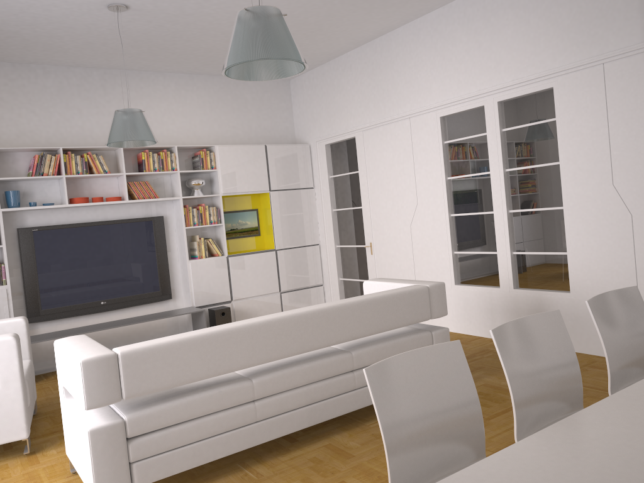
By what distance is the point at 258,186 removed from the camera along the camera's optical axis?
7.65 meters

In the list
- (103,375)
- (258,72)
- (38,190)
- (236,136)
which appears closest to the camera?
(103,375)

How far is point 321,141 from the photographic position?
7.89 metres

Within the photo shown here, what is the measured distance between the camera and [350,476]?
3.08 meters

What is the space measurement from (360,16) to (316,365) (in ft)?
12.9

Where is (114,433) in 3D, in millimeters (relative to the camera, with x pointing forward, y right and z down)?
(2853, -1063, 1039)

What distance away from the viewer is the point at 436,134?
6.12 metres

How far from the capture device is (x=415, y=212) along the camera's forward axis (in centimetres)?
650

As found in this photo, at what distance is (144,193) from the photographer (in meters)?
6.84

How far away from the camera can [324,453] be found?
11.2 feet

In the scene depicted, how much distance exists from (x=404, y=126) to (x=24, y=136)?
172 inches

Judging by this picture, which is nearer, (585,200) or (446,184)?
(585,200)

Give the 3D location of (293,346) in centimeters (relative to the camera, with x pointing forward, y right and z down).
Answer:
(347, -18, 72)

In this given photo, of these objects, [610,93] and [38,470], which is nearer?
[38,470]

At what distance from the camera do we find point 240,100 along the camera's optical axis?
7.97 meters

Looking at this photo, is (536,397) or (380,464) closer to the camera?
(536,397)

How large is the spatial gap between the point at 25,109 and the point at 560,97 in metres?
5.72

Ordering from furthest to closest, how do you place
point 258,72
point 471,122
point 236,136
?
point 236,136 → point 471,122 → point 258,72

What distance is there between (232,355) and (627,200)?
3380 mm

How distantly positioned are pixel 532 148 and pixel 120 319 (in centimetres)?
490

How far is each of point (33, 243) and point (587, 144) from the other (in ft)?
19.0

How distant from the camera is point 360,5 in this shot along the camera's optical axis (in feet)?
18.5

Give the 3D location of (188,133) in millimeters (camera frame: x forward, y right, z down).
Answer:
(7518, -1802, -1305)
